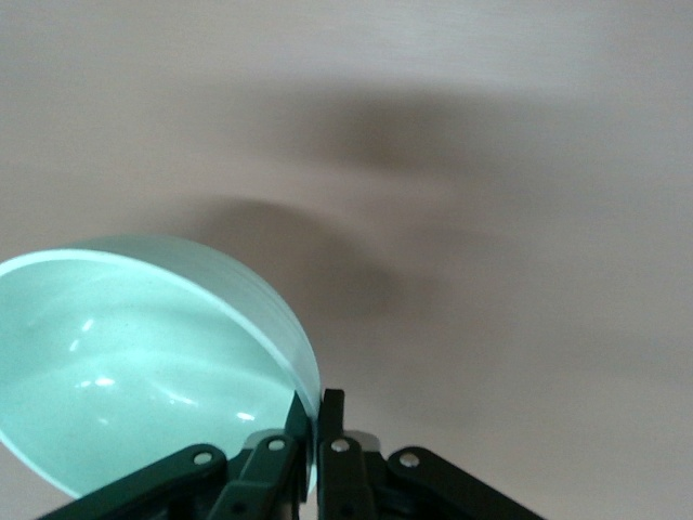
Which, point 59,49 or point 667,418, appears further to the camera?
point 667,418

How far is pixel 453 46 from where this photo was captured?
18.8 cm

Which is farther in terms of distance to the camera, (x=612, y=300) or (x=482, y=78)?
(x=612, y=300)

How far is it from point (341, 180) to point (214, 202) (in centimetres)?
7.3

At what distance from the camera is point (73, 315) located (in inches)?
6.72

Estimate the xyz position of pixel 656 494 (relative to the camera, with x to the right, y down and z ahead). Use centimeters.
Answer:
(20.4, 15.5, 27.6)

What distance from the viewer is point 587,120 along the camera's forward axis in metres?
0.193

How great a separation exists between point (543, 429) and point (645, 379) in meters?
0.067

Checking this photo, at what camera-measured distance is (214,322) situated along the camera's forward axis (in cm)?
18.0

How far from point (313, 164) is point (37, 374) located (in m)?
0.154

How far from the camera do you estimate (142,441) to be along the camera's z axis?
0.632ft

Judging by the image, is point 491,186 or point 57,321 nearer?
point 57,321

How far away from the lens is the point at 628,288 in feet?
0.729

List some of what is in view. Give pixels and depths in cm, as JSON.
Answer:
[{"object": "bowl", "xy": [130, 358], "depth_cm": 18.9}]

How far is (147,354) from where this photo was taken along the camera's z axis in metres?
0.190

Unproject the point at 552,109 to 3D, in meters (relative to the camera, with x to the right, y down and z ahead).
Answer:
(0.095, -0.070, 0.193)

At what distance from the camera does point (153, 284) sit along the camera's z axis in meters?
0.170

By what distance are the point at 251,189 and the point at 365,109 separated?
74mm
